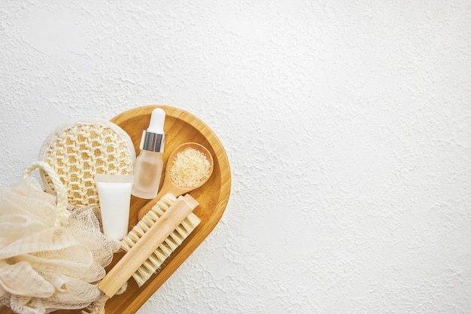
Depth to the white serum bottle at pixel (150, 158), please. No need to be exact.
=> The camera is 58 cm from the white serum bottle at pixel (150, 158).
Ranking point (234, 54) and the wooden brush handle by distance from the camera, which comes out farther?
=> Point (234, 54) is the more distant one.
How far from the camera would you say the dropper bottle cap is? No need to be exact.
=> 56 cm, roughly.
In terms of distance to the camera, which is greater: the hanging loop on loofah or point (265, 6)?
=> Point (265, 6), it's more distant.
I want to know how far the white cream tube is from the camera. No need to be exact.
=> About 56 cm from the camera.
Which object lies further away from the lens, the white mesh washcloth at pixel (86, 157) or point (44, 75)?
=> Probably point (44, 75).
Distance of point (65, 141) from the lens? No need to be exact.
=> Depth: 57 cm.
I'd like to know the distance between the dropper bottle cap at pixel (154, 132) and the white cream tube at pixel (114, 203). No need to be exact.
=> That's roughly 8 cm.
